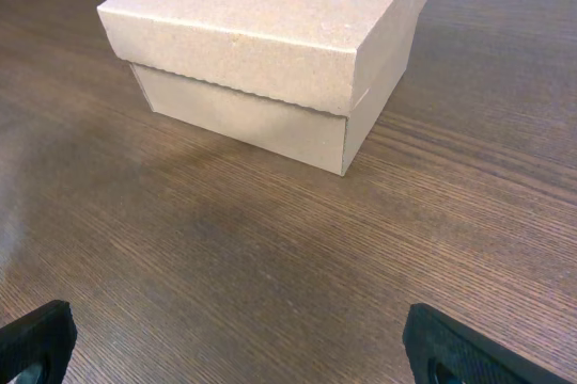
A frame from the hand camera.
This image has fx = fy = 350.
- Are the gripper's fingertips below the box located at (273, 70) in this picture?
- Yes.
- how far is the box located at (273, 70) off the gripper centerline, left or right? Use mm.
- Right 18mm.
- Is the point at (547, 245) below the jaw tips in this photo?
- No.
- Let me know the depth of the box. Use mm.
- Approximately 204mm.
